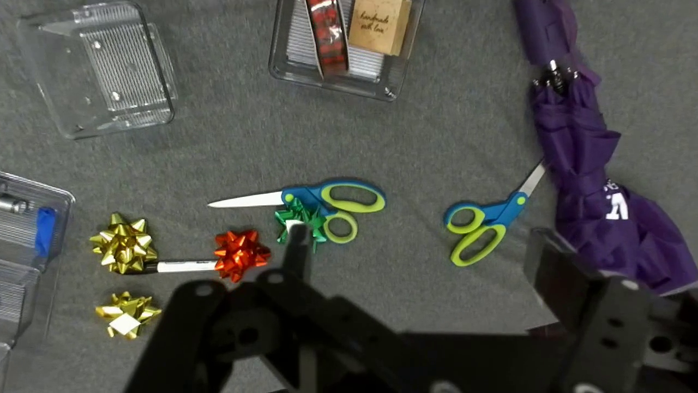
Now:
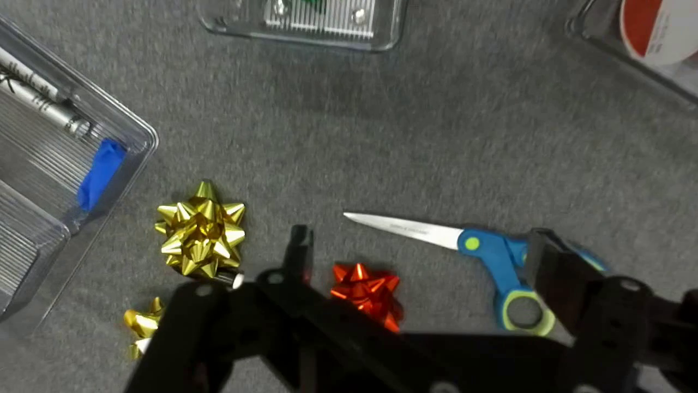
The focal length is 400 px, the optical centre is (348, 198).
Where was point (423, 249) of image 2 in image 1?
[266, 210]
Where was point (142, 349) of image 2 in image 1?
[115, 327]
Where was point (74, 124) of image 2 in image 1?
[16, 206]
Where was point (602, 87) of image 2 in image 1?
[324, 85]
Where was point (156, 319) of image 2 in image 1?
[117, 306]
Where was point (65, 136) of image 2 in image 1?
[12, 214]
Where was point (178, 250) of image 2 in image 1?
[113, 260]
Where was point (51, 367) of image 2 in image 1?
[64, 362]
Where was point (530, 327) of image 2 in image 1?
[345, 235]
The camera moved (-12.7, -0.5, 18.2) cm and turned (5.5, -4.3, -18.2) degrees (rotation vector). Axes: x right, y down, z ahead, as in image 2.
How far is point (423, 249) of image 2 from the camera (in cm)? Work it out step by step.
Match in image 1: (266, 210)
Lens distortion: small
With the camera's turn undone = (266, 210) rotated by (-5.5, 4.3, 18.2) degrees = (290, 226)
Disparity in x = 290 - 423 = -133 px
Pixels from centre = 290 - 348 = -58 px
Depth = (focal length × move right - pixels from centre × move ahead) / disparity = (400 × (-12.7) - (-58) × 18.2) / (-133) = (-5080 - (-1055.6)) / (-133) = -4024.4 / (-133) = 30.3 cm
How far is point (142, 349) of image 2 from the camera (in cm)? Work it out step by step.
Match in image 1: (115, 327)
Lens distortion: small
With the camera's turn undone = (115, 327) rotated by (-5.5, 4.3, 18.2) degrees = (114, 289)
Disparity in y = 289 - 349 = -60 px
Pixels from centre = 289 - 198 = 91 px
Depth = (focal length × move down - pixels from centre × move ahead) / disparity = (400 × (-0.5) - 91 × 18.2) / (-60) = (-200 - 1656.2) / (-60) = -1856.2 / (-60) = 30.9 cm
